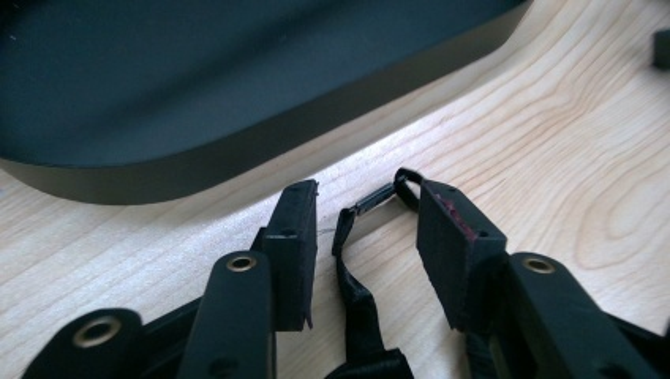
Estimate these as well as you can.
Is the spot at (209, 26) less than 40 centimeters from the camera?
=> yes
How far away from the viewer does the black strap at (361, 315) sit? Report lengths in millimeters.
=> around 114 millimeters
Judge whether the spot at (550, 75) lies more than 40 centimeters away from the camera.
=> no
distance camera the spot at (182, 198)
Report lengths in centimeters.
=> around 13.3 centimeters
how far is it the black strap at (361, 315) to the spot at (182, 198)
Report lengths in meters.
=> around 0.080 meters
